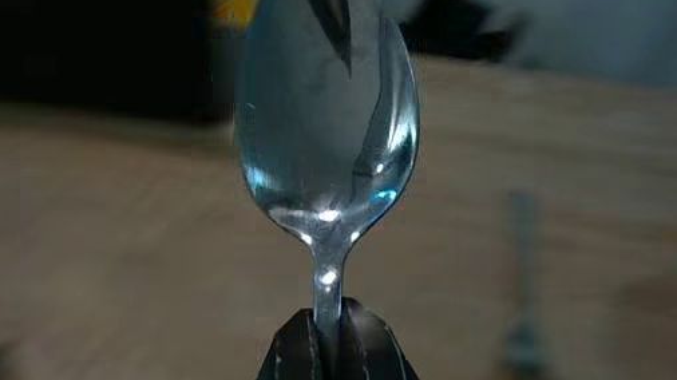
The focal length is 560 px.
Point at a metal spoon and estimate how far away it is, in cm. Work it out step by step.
Location: (325, 101)
Endpoints: (236, 137), (419, 137)
Size in pixels = 419 - 236 = 183 px
Physical size: about 4.1 cm
Distance from the camera = focal length * physical size / size in pixels = 560 * 4.1 / 183 = 12.5 cm
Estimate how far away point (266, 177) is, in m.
0.12
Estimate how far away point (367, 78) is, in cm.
11.6
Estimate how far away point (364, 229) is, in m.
0.12
